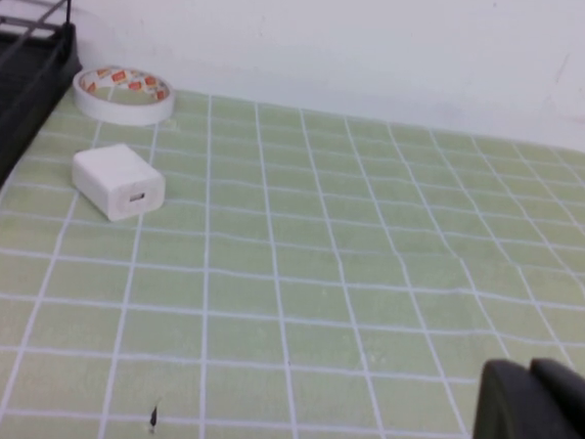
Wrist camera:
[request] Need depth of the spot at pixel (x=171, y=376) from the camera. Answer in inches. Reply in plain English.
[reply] Looks like 13.2 in.
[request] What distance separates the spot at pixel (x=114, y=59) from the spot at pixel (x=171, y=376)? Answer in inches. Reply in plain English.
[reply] approx 16.9 in
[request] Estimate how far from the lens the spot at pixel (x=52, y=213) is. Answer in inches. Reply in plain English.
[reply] Roughly 17.0 in.
